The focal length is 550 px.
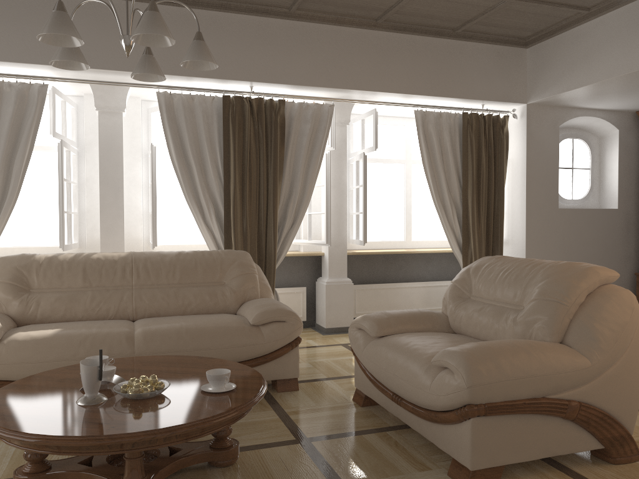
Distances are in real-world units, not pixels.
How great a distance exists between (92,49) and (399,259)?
12.0 ft

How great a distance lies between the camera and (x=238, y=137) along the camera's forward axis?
476 centimetres

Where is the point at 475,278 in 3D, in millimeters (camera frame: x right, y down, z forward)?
(919, 230, 3267)

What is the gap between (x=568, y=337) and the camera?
8.44 ft

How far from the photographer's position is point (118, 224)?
4872 millimetres

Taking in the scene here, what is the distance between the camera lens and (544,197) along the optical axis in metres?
5.70

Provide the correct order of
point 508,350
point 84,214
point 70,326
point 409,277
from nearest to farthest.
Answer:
point 508,350
point 70,326
point 84,214
point 409,277

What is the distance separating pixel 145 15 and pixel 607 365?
2444 millimetres

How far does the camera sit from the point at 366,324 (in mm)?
3239

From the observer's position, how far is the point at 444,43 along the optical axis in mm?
5275

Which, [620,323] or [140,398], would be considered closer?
[140,398]

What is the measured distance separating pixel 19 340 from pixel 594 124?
19.1 feet

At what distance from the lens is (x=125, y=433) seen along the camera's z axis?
188 centimetres

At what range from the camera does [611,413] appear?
2.51 metres

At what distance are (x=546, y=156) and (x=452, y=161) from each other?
3.41 feet

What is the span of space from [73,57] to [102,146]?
254 centimetres

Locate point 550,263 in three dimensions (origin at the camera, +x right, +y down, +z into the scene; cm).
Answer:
(121, 13, 289)

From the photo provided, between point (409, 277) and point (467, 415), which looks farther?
point (409, 277)

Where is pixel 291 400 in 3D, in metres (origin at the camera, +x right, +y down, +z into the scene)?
(-0.18, 1.00, 3.45)

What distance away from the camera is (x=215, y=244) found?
189 inches

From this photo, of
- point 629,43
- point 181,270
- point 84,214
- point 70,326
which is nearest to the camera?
point 70,326

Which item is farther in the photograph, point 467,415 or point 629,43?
point 629,43

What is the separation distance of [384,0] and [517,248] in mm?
2856
